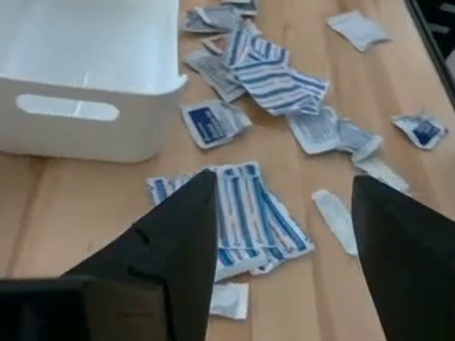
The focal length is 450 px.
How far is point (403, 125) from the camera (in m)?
0.428
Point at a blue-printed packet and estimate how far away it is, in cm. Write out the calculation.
Location: (425, 131)
Endpoints: (409, 115), (437, 143)
Size in pixels = √((437 - 409)² + (143 - 115)²) = 40 px
True size ≈ 3.8 cm
Depth = focal length × true size / size in pixels = 450 × 3.8 / 40 = 42.8 cm
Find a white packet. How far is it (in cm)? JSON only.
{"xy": [228, 303], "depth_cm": 27.0}
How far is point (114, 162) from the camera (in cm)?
31.8
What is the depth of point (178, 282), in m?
0.067
